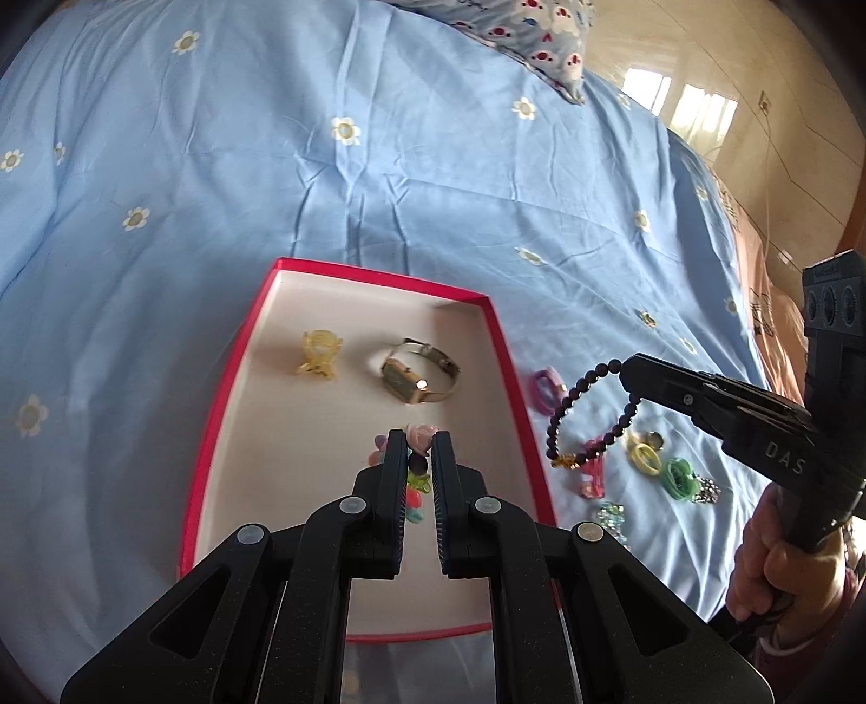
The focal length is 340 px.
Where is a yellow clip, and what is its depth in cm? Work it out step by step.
Position in the image: (319, 352)
Edge pixels: (315, 375), (324, 330)
Size in pixels = √((324 - 315)² + (375 - 330)²) = 46 px
Actual size ≈ 3.3 cm
Distance = focal length × actual size / size in pixels = 340 × 3.3 / 46 = 24.4 cm
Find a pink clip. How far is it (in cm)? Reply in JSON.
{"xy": [592, 477], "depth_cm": 22.9}
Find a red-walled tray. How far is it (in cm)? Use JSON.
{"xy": [471, 361], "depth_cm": 29.8}
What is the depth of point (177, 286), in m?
0.28
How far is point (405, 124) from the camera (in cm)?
41.8
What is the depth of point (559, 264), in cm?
47.8
